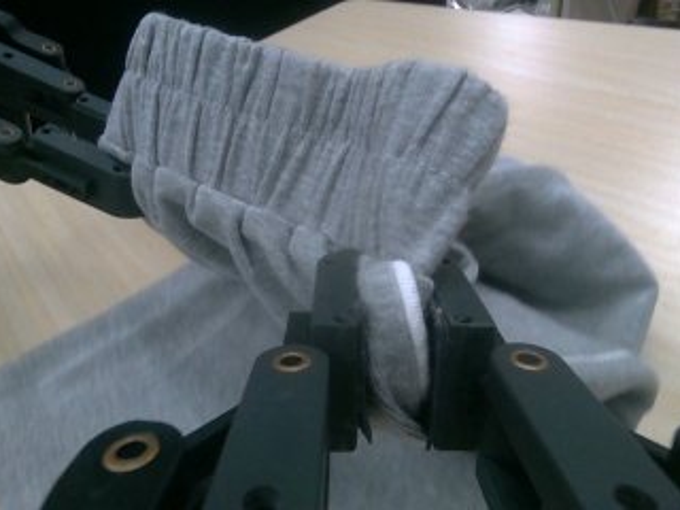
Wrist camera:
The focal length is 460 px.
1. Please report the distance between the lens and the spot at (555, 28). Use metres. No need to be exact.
0.42 m
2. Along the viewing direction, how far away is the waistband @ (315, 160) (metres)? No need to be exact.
0.12 m
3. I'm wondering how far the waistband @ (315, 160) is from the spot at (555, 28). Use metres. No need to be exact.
0.40 m
